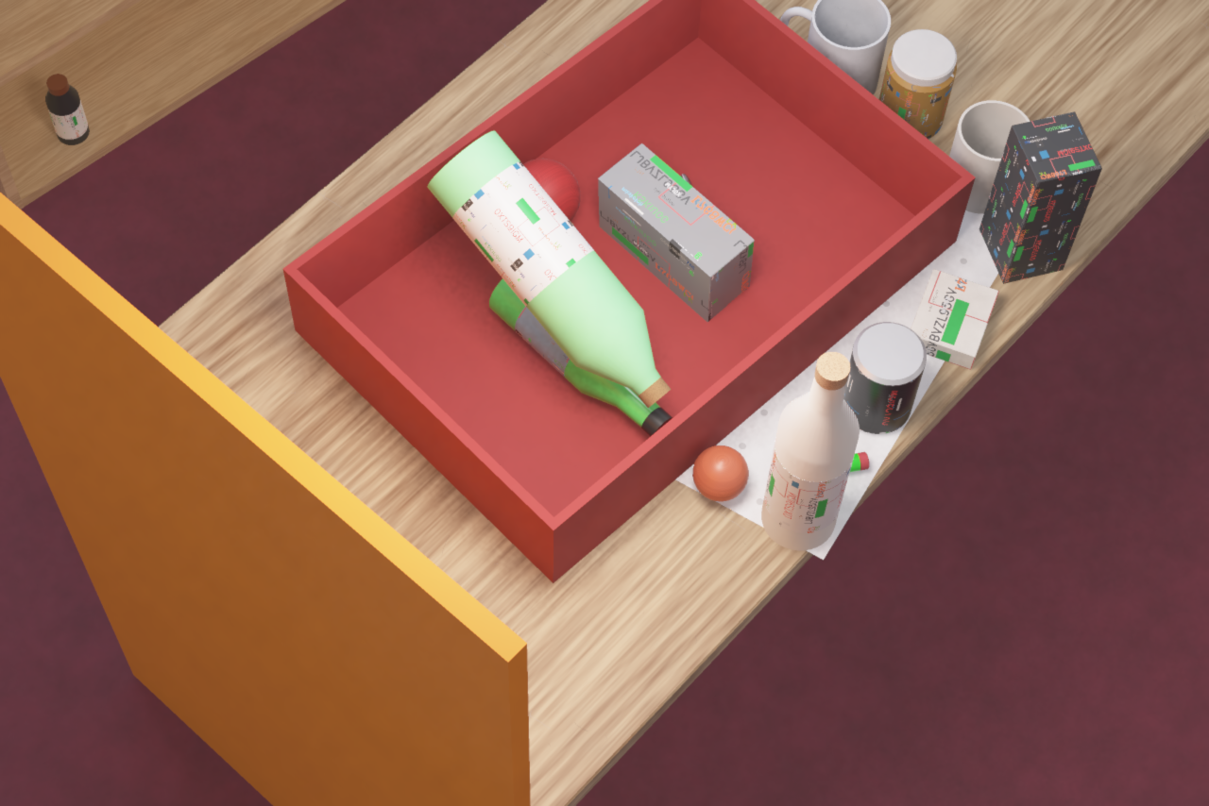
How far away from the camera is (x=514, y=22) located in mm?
3313

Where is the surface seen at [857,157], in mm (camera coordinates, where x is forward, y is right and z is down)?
(2350, 279, -272)

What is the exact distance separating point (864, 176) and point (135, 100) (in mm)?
1316

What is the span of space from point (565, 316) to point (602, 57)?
0.366 m

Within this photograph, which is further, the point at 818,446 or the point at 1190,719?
the point at 1190,719

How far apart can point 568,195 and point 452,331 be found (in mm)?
189

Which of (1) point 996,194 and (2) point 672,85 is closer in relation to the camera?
(1) point 996,194

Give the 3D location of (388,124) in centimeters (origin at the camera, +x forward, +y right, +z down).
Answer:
(321.1, -32.5, -42.1)

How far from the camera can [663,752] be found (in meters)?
2.732

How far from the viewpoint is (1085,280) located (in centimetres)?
310.2

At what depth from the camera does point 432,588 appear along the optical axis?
1.551 m

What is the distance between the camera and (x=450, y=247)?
230.0 centimetres

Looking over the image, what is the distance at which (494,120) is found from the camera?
2240mm

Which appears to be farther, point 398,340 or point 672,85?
point 672,85

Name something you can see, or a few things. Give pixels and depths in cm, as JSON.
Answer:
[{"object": "bottle", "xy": [811, 460], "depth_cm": 197.1}, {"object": "ball", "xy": [721, 473], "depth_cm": 211.5}]

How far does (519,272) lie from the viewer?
82.58 inches

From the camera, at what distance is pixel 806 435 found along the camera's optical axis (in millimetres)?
1958

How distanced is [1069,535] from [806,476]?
3.314ft
